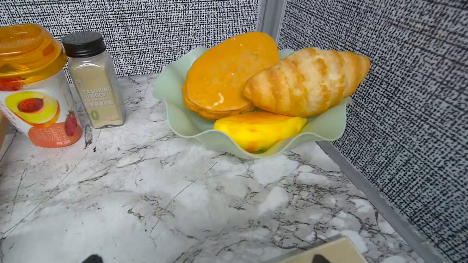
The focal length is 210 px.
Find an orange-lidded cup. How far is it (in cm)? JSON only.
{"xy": [19, 86], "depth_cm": 20.7}
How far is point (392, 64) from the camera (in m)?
0.254
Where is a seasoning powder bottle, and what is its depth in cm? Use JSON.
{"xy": [95, 82], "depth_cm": 25.6}
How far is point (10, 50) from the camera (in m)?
0.198
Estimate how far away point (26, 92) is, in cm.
21.4
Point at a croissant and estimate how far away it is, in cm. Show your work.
Location: (305, 79)
Edge pixels: (262, 109), (356, 54)
Size in the image = sqrt((356 - 262)^2 + (109 - 54)^2) = 109 px
True size ≈ 11.7 cm
Distance = focal length * true size / size in the image = 210 * 11.7 / 109 = 22.5 cm
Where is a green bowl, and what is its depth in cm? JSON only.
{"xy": [325, 128], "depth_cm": 21.9}
